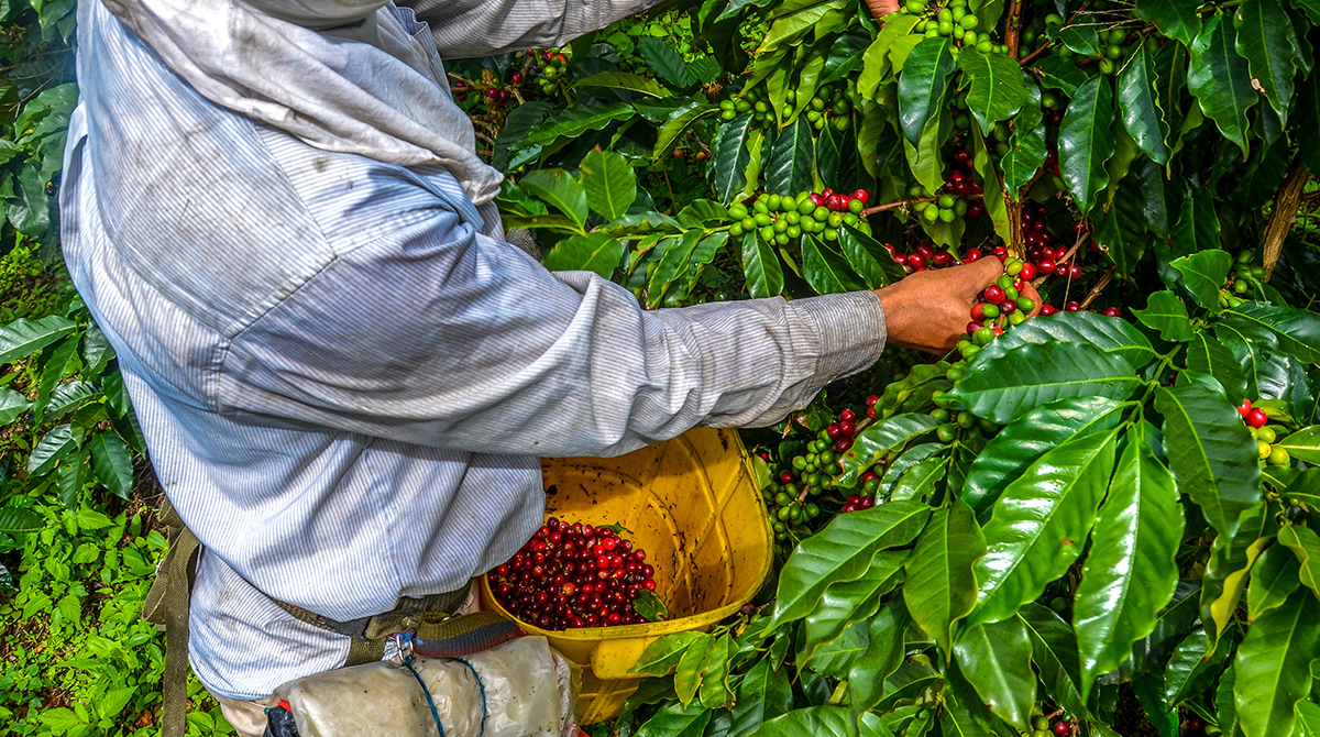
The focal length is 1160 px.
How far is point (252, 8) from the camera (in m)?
0.84
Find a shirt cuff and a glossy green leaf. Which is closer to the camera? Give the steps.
Shirt cuff: at (844, 331), depth ≈ 105.8 cm
Glossy green leaf: at (1128, 560), depth ≈ 74.3 cm
Compare the depths: 74.3 < 105.8
Closer to the camera: glossy green leaf
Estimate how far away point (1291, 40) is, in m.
0.90
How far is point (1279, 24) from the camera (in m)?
0.90
